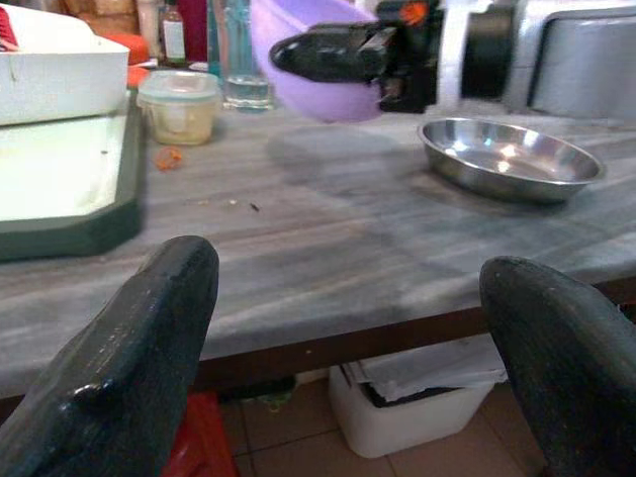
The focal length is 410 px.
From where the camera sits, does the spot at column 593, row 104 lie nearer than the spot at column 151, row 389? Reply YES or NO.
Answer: NO
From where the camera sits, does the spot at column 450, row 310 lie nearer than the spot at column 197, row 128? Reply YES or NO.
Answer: YES
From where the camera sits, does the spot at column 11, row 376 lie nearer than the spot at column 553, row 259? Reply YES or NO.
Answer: YES
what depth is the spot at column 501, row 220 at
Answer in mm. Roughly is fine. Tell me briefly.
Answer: Depth: 275 mm.
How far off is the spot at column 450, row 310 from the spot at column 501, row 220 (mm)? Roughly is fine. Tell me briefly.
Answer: My estimate is 91 mm.
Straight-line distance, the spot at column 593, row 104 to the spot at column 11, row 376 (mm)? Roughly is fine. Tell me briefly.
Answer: It's about 263 mm.
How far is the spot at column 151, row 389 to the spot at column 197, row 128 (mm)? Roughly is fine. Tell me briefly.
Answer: Around 318 mm, point to point.
